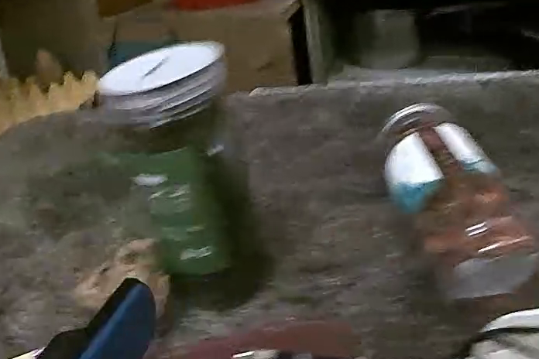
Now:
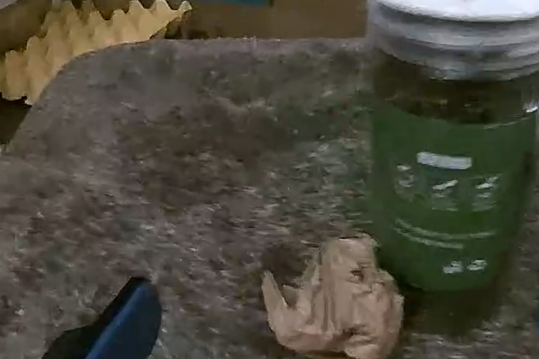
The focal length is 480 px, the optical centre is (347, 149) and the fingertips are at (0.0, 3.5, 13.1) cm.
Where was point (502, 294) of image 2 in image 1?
[263, 283]
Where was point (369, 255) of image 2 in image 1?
[147, 249]
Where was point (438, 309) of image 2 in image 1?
[209, 293]
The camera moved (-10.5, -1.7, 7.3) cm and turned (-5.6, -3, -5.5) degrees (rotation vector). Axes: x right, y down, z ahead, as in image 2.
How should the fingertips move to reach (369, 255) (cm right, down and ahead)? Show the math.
In image 1: (147, 249)
Lens distortion: too large to triangulate
Depth: about 16.4 cm
Right of the camera = (x - centre x) * depth / focal length = (369 - 347) * 16.4 / 480 = 0.8 cm
Down from the camera = (y - centre y) * depth / focal length = (255 - 149) * 16.4 / 480 = 3.6 cm
Offset = (right, down, depth) - fingertips = (0.8, 3.6, 16.4) - (0.0, 3.5, 13.1) = (0.8, 0.1, 3.3) cm
Between the fingers? no
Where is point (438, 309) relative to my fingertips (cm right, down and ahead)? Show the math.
In image 1: (209, 293)
Lens distortion: too large to triangulate
Depth: about 18.9 cm
Right of the camera: about 3.8 cm
Down from the camera: about 6.6 cm
Offset = (right, down, depth) - fingertips = (3.8, 6.6, 18.9) - (0.0, 3.5, 13.1) = (3.8, 3.1, 5.8) cm
Between the fingers? no
